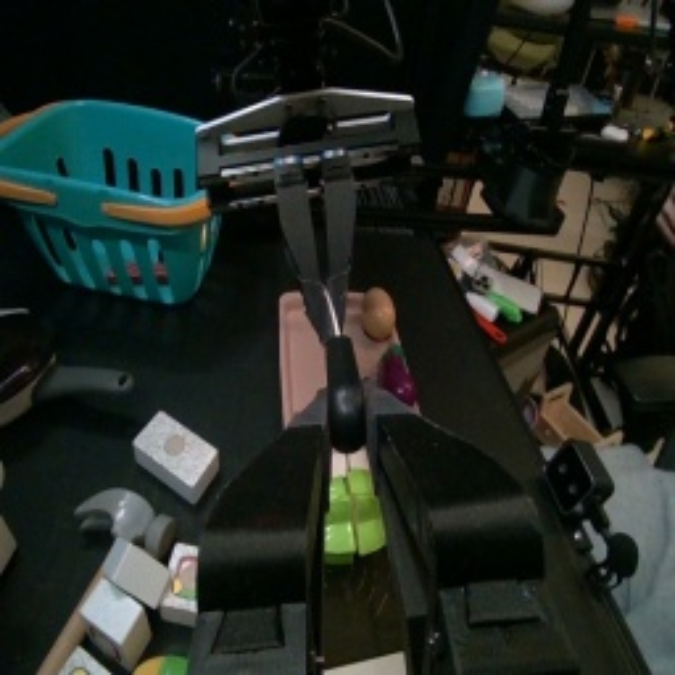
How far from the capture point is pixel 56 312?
1.726ft

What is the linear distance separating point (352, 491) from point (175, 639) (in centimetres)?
16.5

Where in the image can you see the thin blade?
(307,251)

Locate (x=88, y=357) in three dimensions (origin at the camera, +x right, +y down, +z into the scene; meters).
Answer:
(-0.299, 0.015, 0.490)

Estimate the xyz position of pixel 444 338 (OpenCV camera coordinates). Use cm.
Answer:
(15.3, -0.1, 59.8)

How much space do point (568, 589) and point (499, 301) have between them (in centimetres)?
69.5

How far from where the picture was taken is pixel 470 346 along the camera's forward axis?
59.6cm

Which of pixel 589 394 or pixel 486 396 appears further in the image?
pixel 589 394

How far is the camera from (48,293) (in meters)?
0.542

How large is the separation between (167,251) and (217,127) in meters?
0.251

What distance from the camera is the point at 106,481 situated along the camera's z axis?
40.0cm

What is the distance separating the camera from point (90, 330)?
1.689 ft

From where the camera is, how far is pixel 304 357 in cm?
52.9

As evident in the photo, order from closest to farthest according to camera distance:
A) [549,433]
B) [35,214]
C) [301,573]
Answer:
[301,573]
[35,214]
[549,433]

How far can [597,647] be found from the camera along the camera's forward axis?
14.32 inches

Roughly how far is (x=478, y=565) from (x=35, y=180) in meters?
0.528

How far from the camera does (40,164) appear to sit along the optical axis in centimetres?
54.5
